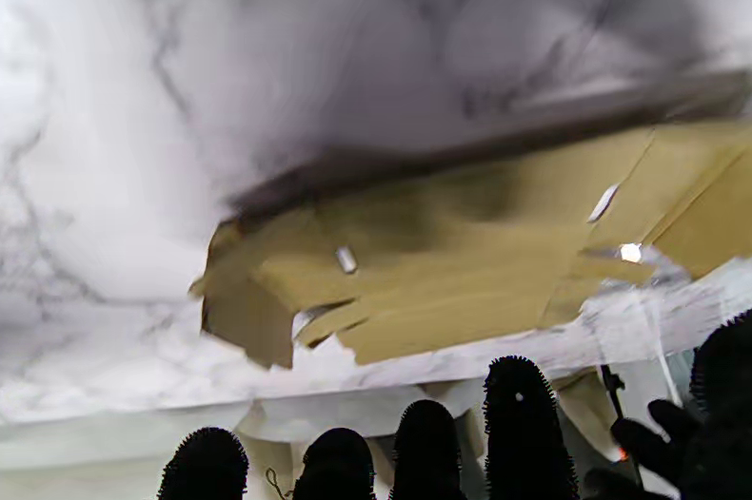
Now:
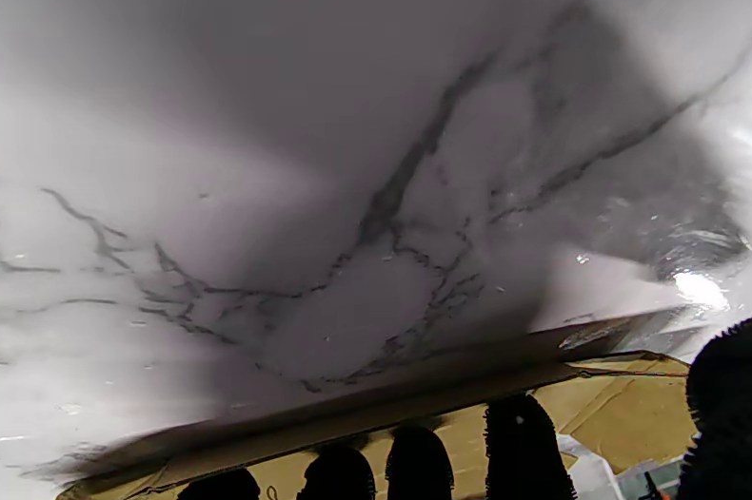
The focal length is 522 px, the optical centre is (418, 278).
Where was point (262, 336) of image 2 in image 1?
[450, 9]
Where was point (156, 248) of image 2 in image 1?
out of view
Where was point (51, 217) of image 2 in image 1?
out of view
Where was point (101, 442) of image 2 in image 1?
[281, 152]
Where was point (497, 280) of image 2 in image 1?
out of view
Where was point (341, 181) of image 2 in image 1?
out of view
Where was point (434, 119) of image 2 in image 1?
out of view
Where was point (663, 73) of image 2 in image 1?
out of view
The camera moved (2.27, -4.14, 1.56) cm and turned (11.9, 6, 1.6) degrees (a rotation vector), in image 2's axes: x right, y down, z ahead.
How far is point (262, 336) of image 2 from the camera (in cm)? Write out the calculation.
Match in image 1: (450, 9)
Lens distortion: small
Without the rotation = (450, 9) rotated by (-11.9, -6, -1.6) degrees = (389, 135)
Parallax in y = 135 - 336 = -201 px
Pixels from centre = 135 - 278 = -143 px
Depth = (focal length · move down - pixels from centre · move ahead) / parallax = (522 · (-4.14) - (-143) · 1.56) / (-201) = (-2161.08 - (-223.08)) / (-201) = -1938 / (-201) = 9.6 cm
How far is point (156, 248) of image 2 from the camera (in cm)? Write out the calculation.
Match in image 1: out of view, so can't triangulate
Depth by eye ≈ 6.8 cm
